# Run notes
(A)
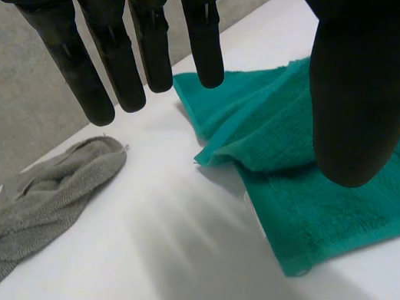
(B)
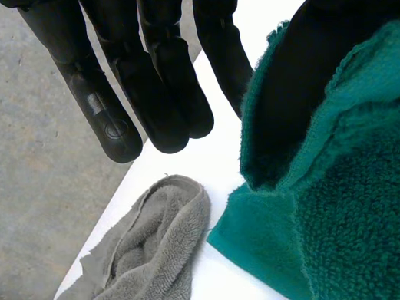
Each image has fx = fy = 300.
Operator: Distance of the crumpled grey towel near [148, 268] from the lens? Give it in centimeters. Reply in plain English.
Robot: Roughly 30.0 centimetres.
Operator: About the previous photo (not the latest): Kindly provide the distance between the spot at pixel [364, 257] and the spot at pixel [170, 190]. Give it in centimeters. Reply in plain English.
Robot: Roughly 18.7 centimetres.
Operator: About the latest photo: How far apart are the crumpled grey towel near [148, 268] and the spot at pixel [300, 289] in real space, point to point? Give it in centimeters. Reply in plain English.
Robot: ~16.0 centimetres
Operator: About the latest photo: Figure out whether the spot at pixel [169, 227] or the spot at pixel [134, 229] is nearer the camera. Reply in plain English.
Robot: The spot at pixel [169, 227] is nearer.
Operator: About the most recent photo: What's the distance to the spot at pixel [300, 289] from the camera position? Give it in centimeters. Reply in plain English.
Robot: It's 19.5 centimetres away.
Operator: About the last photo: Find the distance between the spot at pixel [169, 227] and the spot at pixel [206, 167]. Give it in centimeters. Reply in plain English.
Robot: roughly 9.8 centimetres
